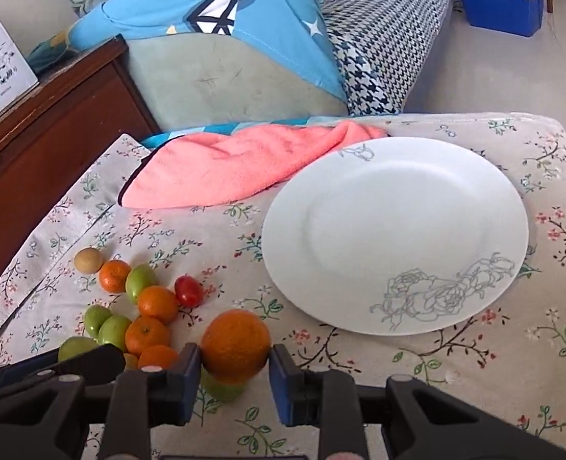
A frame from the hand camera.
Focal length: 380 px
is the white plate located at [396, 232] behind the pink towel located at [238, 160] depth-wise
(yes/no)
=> No
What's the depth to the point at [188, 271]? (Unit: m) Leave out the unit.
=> 0.312
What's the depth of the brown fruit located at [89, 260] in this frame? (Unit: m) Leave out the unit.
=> 0.347
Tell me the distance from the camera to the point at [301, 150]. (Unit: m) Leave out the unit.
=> 0.367
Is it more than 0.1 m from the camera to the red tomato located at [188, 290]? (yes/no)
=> Yes
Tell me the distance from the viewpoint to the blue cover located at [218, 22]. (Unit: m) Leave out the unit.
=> 0.414
